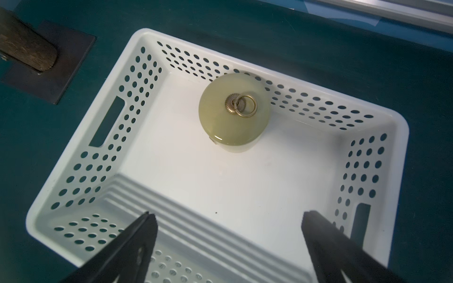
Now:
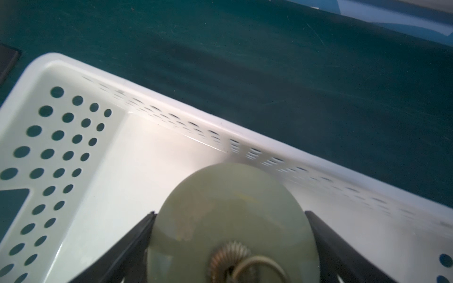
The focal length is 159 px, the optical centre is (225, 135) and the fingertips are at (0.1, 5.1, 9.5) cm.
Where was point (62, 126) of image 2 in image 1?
[141, 70]
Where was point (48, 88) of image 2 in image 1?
[140, 46]
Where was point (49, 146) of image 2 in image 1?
[135, 80]
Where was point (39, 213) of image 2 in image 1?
[126, 119]
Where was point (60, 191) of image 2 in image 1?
[135, 111]
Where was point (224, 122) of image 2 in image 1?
[233, 58]
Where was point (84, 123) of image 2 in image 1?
[149, 72]
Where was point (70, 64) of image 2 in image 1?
[154, 33]
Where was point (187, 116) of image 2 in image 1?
[214, 56]
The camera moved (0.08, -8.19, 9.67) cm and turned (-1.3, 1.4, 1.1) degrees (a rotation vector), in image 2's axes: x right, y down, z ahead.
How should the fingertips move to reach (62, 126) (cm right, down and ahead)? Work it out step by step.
In image 1: (141, 70)
Lens distortion: small
Corrected for the turn = (141, 70) rotated by (1.3, -1.4, -1.1) degrees = (134, 67)
Shift in x = 134 - 62 = 72 px
Pixels from centre = 134 - 225 = -91 px
Depth = (focal length × move right - pixels from centre × move ahead) / shift = (159 × 0.08 - (-91) × 9.67) / 72 = (12.72 - (-879.97)) / 72 = 892.69 / 72 = 12.4 cm
Right of the camera = (x - centre x) × depth / focal length = (62 - 225) × 12.4 / 159 = -12.7 cm
Down from the camera = (y - centre y) × depth / focal length = (126 - 135) × 12.4 / 159 = -0.7 cm
Offset = (right, down, depth) - fingertips = (-12.7, -0.7, 12.4) - (0.1, 5.1, 9.5) = (-12.8, -5.8, 2.9) cm
Between the fingers? no
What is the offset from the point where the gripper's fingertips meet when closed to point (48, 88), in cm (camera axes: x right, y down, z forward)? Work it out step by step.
In image 1: (140, 46)
Lens distortion: small
Corrected for the turn = (140, 46) rotated by (1.3, -1.4, -1.1) degrees = (132, 42)
Shift in x = 132 - 48 = 84 px
Pixels from centre = 132 - 225 = -93 px
Depth = (focal length × move right - pixels from centre × move ahead) / shift = (159 × 0.08 - (-93) × 9.67) / 84 = (12.72 - (-899.31)) / 84 = 912.03 / 84 = 10.9 cm
Right of the camera ≈ -12.2 cm
Down from the camera ≈ -3.0 cm
Offset = (right, down, depth) - fingertips = (-12.2, -3.0, 10.9) - (0.1, 5.1, 9.5) = (-12.3, -8.1, 1.4) cm
Between the fingers? no
